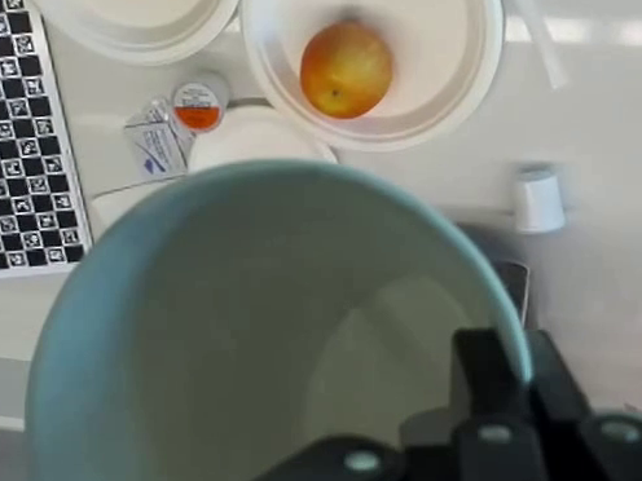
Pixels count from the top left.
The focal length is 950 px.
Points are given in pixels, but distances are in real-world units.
Prompt: Tell me how far it is between the spot at <412, 64> and the spot at <471, 133>. Roughly is fine.
Response: 3 in.

Prompt: Report the depth value at the spot at <572, 138>. Roughly is fine.
Response: 32 in.

Prompt: Which of these is closer to the viewer: the spot at <333, 358> or the spot at <487, 323>?
Response: The spot at <487, 323>.

Prompt: What's the range from the camera to the spot at <412, 64>? Roughly is fine.
Response: 32 in.

Prompt: Please tell me the depth of the spot at <576, 278> as seen from the camera. Roughly is fine.
Response: 35 in.

